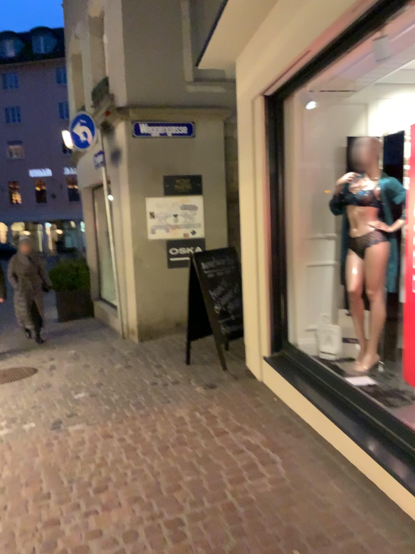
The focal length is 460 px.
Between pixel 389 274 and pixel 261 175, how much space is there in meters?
1.35

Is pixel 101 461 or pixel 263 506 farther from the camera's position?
pixel 101 461

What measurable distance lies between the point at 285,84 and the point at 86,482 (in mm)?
3006

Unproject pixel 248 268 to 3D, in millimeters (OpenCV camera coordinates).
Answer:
(399, -24, 4387)

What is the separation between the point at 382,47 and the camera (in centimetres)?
280

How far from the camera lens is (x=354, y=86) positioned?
3.70 m

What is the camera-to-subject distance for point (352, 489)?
2.36 metres

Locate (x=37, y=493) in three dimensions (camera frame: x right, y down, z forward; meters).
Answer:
(-0.97, 1.27, 2.65)

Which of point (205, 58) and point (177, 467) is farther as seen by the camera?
point (205, 58)

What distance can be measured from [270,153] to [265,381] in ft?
6.39

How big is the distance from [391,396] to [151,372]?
248 centimetres

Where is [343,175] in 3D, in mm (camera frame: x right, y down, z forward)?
(1062, -740, 3580)

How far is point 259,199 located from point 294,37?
1397 mm

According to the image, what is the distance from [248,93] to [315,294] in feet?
6.05

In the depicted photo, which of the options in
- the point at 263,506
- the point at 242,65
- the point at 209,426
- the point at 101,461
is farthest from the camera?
the point at 242,65

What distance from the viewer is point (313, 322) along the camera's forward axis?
13.3ft

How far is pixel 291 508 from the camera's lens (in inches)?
88.0

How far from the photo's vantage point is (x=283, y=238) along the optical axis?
4.05 m

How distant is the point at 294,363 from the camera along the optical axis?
375 cm

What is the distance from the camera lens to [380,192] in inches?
134

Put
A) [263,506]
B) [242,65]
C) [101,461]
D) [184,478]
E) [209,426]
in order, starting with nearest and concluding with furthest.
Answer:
[263,506] < [184,478] < [101,461] < [209,426] < [242,65]

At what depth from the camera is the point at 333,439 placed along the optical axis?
288cm

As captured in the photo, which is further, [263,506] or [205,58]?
[205,58]
